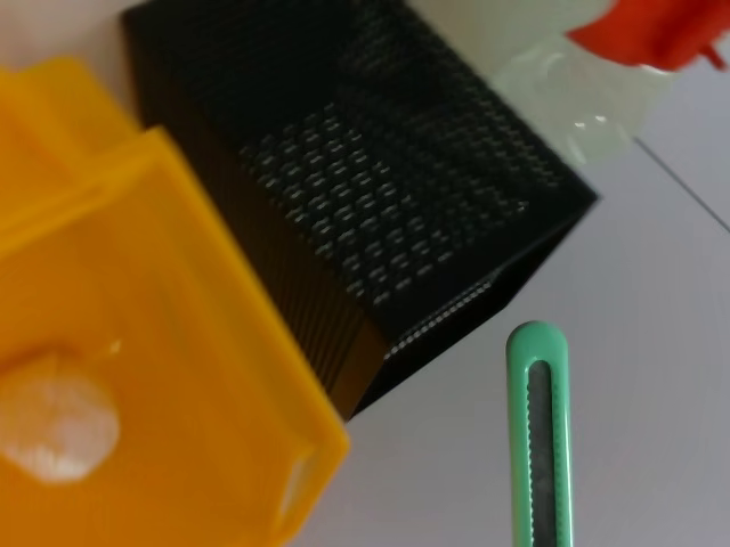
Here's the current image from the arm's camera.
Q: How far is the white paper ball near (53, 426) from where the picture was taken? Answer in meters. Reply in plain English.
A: From the lens, the white paper ball near (53, 426) is about 0.271 m away.
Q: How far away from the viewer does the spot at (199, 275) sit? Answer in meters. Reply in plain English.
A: Measured from the camera, the spot at (199, 275) is 0.154 m away.
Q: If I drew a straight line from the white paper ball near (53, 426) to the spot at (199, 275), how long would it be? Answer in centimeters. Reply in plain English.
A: distance from the white paper ball near (53, 426) to the spot at (199, 275) is roughly 15.7 cm
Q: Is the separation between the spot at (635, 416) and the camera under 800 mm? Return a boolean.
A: True
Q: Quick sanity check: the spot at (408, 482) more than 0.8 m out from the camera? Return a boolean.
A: False
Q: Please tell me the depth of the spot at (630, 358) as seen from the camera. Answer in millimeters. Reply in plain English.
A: From the lens, the spot at (630, 358) is about 426 mm away.
